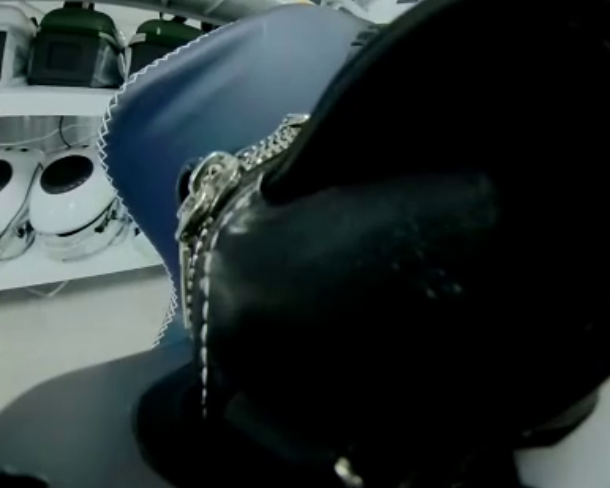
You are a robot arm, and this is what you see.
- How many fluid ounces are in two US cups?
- There are 16 US fluid ounces in two US cups.
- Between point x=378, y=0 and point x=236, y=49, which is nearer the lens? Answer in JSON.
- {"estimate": "point x=236, y=49"}
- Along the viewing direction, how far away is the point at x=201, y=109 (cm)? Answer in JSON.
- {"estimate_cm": 19.4}
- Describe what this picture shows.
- A close-up of a black leather-like item with a silver zipper and white stitching, with a blue panel behind it and shelves of devices in the background.
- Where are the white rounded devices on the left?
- They are on a white shelf, below another shelf that holds dark green containers.
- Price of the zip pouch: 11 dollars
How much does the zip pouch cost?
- The zip pouch costs 11 dollars.
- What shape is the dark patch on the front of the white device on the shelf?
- Oval
